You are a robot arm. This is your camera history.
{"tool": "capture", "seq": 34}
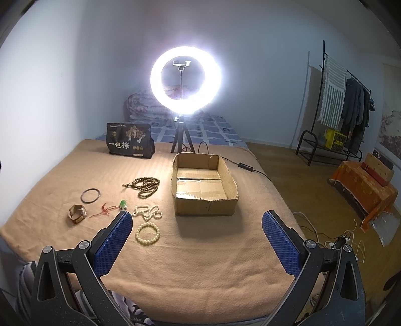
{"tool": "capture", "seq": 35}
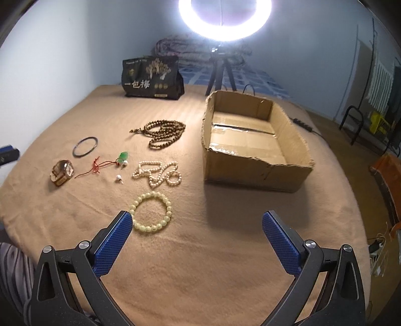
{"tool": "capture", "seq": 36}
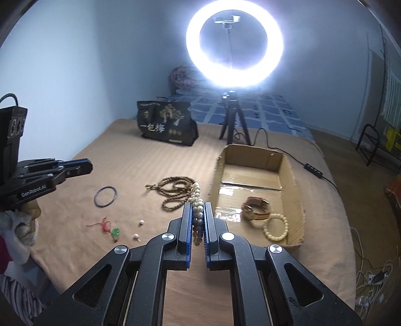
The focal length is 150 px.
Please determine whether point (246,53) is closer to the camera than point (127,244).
No
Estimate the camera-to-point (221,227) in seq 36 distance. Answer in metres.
Roughly 0.095 m
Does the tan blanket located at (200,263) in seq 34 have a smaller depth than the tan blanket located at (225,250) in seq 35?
No
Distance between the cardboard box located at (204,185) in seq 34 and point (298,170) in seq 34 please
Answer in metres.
Roughly 1.415 m
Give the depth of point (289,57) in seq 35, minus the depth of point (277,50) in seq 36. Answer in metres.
0.870 m
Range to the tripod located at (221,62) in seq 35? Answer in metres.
Roughly 0.372 m
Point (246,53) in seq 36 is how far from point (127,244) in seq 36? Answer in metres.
Roughly 0.516 m
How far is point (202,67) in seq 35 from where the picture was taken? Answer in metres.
Roughly 1.016 m
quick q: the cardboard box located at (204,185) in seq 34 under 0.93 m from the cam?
Yes
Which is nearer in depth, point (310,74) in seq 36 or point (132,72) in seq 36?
Point (132,72) in seq 36
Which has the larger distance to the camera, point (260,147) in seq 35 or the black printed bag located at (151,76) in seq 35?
The black printed bag located at (151,76) in seq 35
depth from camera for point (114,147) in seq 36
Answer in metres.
Roughly 0.543 m
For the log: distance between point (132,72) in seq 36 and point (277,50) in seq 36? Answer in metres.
Roughly 0.809 m
